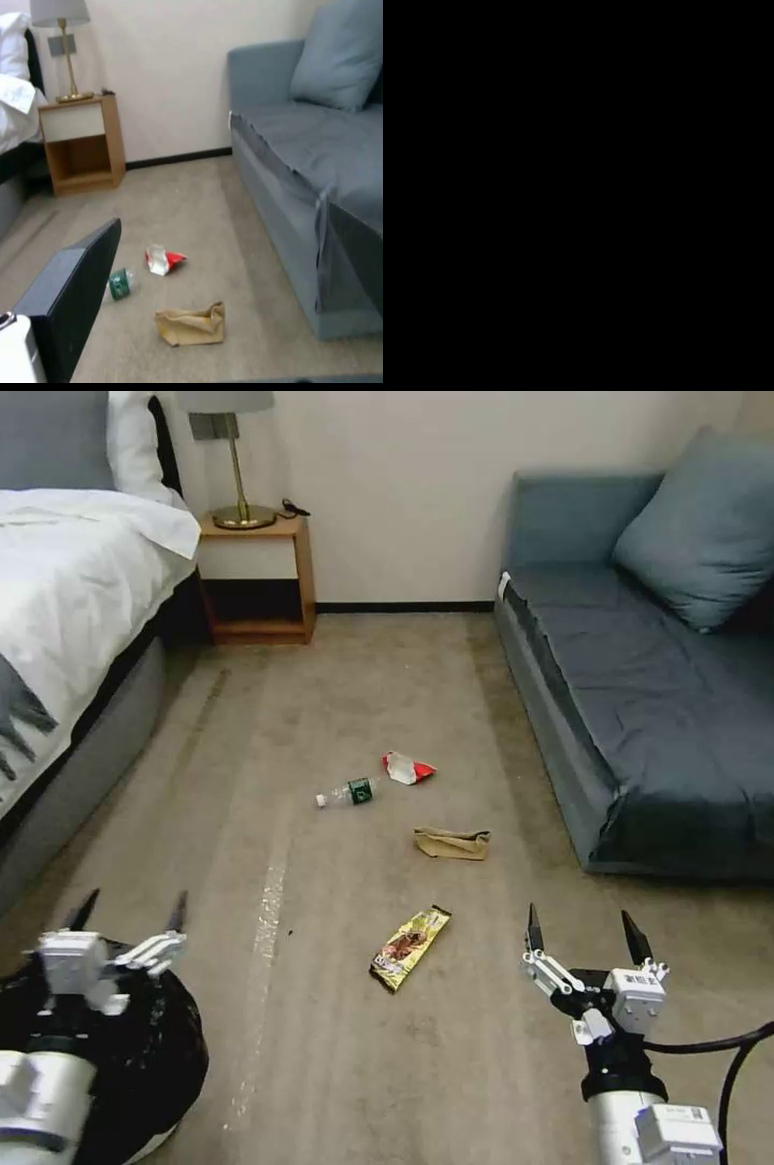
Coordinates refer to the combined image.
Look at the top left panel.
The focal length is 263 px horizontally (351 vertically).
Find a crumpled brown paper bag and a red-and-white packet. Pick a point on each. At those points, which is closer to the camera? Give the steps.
Crumpled brown paper bag: pixel (191, 324), depth ≈ 66.1 cm
Red-and-white packet: pixel (163, 258), depth ≈ 91.6 cm
Depths: 66.1 < 91.6
Answer: crumpled brown paper bag
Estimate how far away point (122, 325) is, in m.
0.75
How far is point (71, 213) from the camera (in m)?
1.45
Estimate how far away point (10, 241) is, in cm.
124.8
